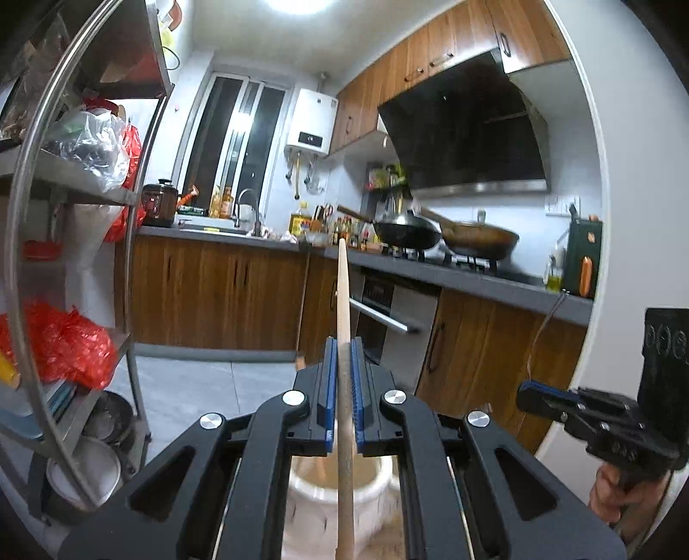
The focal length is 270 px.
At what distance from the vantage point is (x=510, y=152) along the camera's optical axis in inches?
33.44

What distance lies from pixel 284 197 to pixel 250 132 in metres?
0.689

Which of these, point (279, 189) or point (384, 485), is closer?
point (384, 485)

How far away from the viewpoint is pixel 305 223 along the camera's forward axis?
77.73 inches

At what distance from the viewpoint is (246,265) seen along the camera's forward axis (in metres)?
1.465

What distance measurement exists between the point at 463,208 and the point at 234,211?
160.0 cm

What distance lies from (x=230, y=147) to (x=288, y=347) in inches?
65.43

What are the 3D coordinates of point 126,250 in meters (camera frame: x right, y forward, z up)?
(-0.645, 0.598, 0.097)

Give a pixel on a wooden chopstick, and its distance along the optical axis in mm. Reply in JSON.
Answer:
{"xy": [343, 302], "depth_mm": 148}

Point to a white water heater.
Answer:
(311, 123)

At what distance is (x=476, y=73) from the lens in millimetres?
734

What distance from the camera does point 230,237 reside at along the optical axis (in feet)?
4.517

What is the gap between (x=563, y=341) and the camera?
0.366 meters

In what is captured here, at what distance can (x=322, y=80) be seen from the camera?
73.10 inches

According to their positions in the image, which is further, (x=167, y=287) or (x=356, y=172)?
(x=356, y=172)

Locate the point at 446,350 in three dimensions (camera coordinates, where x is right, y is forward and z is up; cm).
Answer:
(27.6, 64.3, -17.6)

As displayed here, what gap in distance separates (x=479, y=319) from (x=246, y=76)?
8.426ft

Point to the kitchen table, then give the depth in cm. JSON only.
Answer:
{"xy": [474, 282], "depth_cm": 55.4}

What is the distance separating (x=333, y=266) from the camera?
4.217 ft

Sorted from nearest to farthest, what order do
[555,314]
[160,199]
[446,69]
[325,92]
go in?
[555,314] < [446,69] < [160,199] < [325,92]
